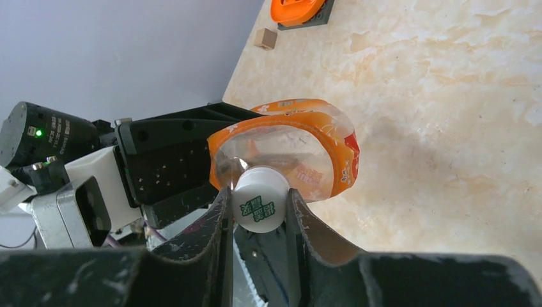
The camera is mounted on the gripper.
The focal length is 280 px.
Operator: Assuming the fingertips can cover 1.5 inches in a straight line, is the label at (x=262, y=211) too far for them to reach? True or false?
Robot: False
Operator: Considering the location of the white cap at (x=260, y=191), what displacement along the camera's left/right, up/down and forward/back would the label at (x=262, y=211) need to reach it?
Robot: 0.0 inches left, 0.4 inches up and 0.1 inches back
